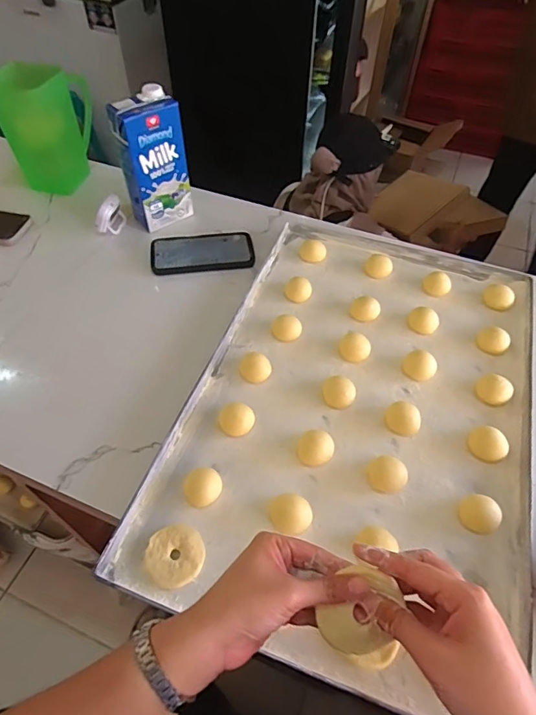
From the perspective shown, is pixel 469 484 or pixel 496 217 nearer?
pixel 469 484

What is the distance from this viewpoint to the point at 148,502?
1.644 feet

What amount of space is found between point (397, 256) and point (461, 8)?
199.5cm

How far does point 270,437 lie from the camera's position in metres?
0.556

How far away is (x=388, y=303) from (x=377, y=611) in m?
0.471

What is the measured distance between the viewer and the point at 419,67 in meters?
2.262

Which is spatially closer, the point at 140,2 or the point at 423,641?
the point at 423,641

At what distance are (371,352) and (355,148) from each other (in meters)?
0.783

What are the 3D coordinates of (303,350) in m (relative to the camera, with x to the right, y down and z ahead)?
(0.050, -0.010, 0.635)

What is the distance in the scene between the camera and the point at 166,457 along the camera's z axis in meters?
0.531

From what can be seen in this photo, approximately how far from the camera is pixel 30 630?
46.56 inches

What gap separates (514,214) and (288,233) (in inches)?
71.61

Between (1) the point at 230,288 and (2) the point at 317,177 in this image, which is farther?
(2) the point at 317,177

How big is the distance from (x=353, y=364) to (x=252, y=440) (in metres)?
0.179

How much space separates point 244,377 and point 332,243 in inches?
12.02

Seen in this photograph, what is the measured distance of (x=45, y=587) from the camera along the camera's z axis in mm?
1219

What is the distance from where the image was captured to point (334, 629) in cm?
32.8

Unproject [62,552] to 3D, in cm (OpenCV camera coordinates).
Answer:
(-43.6, 41.4, 95.7)

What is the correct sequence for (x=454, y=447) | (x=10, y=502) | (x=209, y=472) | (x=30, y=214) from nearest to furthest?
(x=209, y=472) < (x=454, y=447) < (x=10, y=502) < (x=30, y=214)

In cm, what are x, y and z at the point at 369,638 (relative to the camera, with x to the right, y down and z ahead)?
(7.2, 20.0, 32.1)

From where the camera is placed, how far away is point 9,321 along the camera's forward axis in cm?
66.8

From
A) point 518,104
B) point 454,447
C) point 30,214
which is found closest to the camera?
point 454,447

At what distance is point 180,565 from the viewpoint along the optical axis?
45.8 cm
